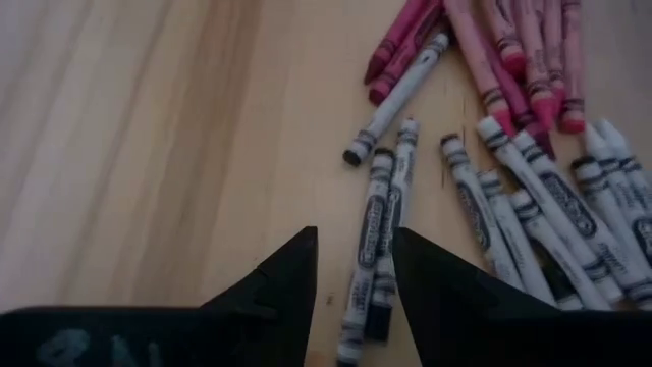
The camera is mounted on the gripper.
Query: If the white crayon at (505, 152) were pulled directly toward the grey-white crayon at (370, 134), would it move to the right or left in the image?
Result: Left
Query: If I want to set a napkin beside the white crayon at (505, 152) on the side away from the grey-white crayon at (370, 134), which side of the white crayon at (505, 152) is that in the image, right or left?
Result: Right
